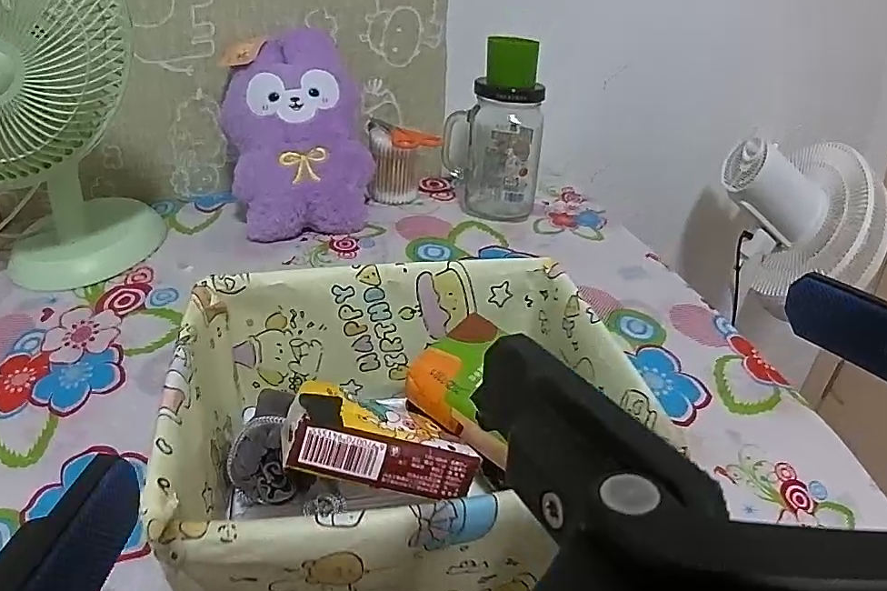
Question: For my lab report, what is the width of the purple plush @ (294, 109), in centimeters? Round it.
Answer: 12 centimeters

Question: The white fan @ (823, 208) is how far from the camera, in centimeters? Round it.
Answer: 58 centimeters

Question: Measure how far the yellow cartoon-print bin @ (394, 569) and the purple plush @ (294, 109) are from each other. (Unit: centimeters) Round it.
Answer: 44 centimeters

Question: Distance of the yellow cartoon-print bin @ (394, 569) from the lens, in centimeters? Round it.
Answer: 17 centimeters

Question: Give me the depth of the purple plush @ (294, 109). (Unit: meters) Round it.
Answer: 0.50 meters

